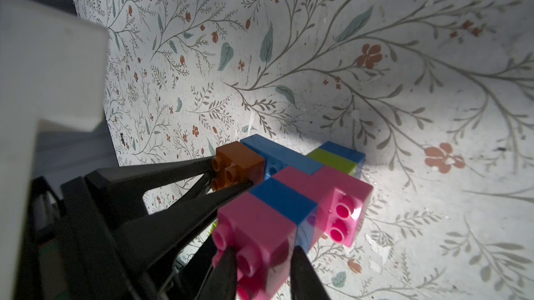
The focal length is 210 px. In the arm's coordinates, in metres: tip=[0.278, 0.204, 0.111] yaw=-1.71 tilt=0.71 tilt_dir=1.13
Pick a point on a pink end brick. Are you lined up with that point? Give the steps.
Pink end brick: at (254, 222)
Going straight down, the gripper lands at: (268, 257)
Offset right in the picture ≈ -0.005 m
Offset up in the picture ≈ 0.015 m
Picture right, in the arm's axes = (cos(yaw), sin(yaw)) = (cos(-1.71), sin(-1.71)) = (-0.139, -0.990)
Picture up, in the arm's axes = (-sin(yaw), cos(yaw)) = (0.990, -0.139)
Move = offset right * picture right + offset up * picture up = -0.005 * (-0.139, -0.990) + 0.015 * (0.990, -0.139) = (0.016, 0.003) m
New position = tip + move = (0.278, 0.204) + (0.016, 0.003) = (0.294, 0.207) m
Length of the move = sqrt(0.016^2 + 0.003^2) = 0.016 m
Lined up (within 0.02 m)? 0.016 < 0.02, so yes
